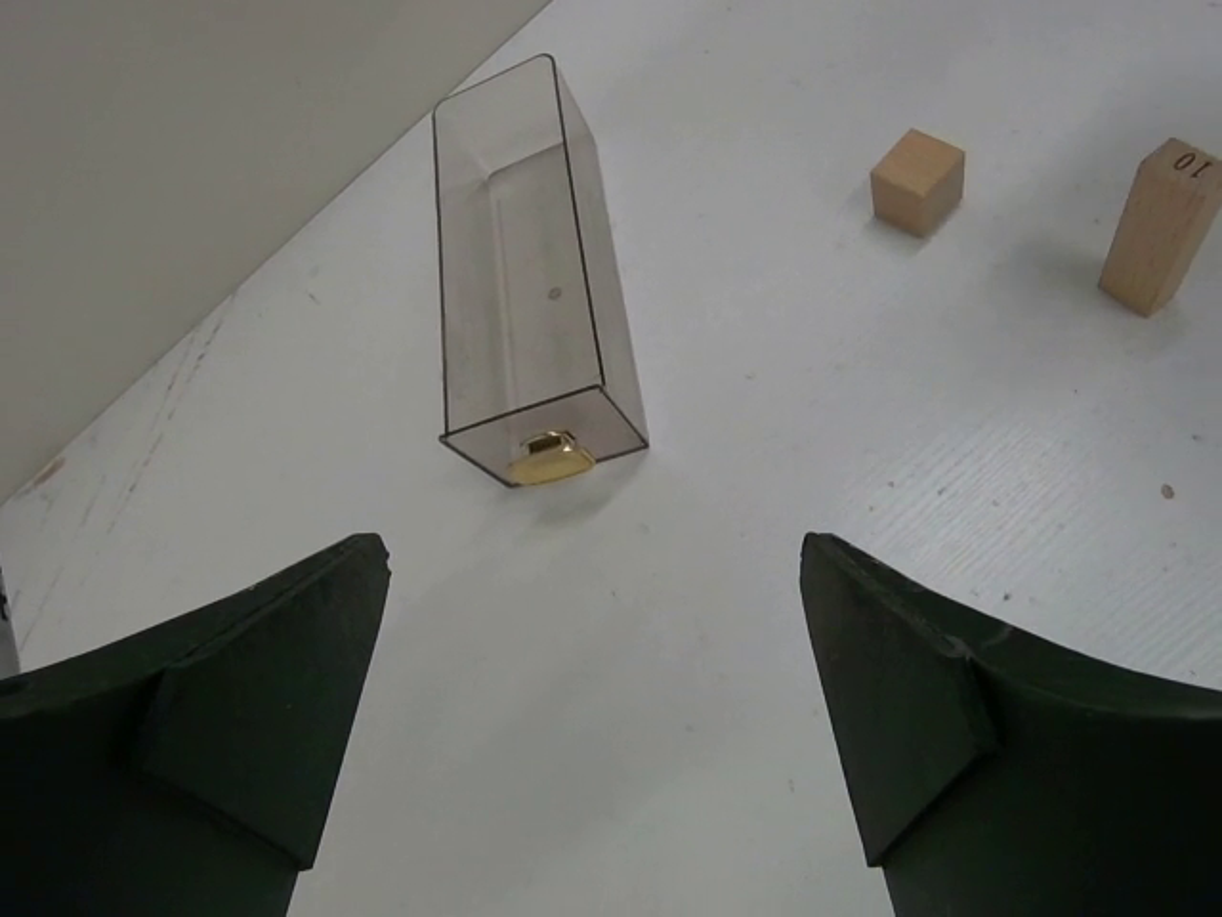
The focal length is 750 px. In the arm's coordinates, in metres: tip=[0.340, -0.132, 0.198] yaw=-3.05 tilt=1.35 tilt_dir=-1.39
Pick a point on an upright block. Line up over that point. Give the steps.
Upright block: at (1159, 228)
Spot straight below the gripper: (771, 691)
Offset right in the picture: about 0.165 m
Offset up in the picture: about 0.144 m
Picture right, in the arm's axes = (cos(yaw), sin(yaw)) = (cos(-3.05), sin(-3.05)) = (-0.996, -0.091)
Picture up, in the arm's axes = (-sin(yaw), cos(yaw)) = (0.091, -0.996)
Move = offset right * picture right + offset up * picture up = 0.165 * (-0.996, -0.091) + 0.144 * (0.091, -0.996) = (-0.151, -0.158) m
New position = tip + move = (0.340, -0.132) + (-0.151, -0.158) = (0.189, -0.290) m
Distance to move = sqrt((-0.151)^2 + (-0.158)^2) = 0.219 m
Lined up before moving (within 0.02 m)? 0.219 >= 0.02, so no
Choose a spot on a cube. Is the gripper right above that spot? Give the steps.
Cube: at (917, 182)
Spot straight below the gripper: (771, 691)
Offset right in the picture: about 0.094 m
Offset up in the picture: about 0.209 m
Picture right, in the arm's axes = (cos(yaw), sin(yaw)) = (cos(-3.05), sin(-3.05)) = (-0.996, -0.091)
Picture up, in the arm's axes = (-sin(yaw), cos(yaw)) = (0.091, -0.996)
Move = offset right * picture right + offset up * picture up = 0.094 * (-0.996, -0.091) + 0.209 * (0.091, -0.996) = (-0.075, -0.217) m
New position = tip + move = (0.340, -0.132) + (-0.075, -0.217) = (0.265, -0.349) m
Distance to move = sqrt((-0.075)^2 + (-0.217)^2) = 0.230 m
Lined up (within 0.02 m)? 0.230 >= 0.02, so no
